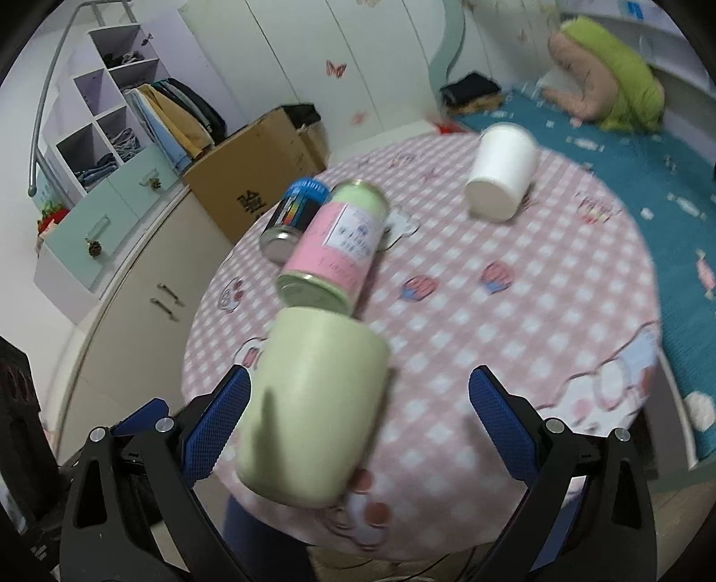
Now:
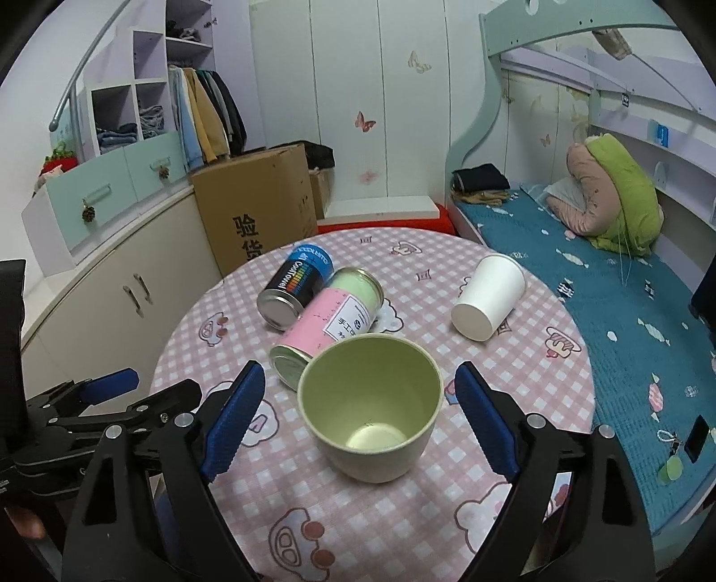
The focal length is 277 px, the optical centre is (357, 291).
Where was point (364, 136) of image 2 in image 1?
[340, 81]
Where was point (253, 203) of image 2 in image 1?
[251, 176]
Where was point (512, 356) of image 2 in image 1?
[546, 229]
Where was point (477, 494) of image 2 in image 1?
[547, 396]
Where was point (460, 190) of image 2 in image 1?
[452, 104]
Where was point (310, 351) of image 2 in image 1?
[313, 269]
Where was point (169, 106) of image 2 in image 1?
[138, 125]
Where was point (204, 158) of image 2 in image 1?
[190, 155]
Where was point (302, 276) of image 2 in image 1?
[297, 208]
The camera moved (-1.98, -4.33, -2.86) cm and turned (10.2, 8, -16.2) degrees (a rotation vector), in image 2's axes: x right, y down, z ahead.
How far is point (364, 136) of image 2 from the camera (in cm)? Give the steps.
Match in image 1: (340, 81)
Lens distortion: too large to triangulate
Depth by eye ≈ 148.6 cm
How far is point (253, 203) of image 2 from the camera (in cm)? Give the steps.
Match in image 1: (251, 176)
Lens distortion: too large to triangulate
Depth by eye ≈ 102.0 cm
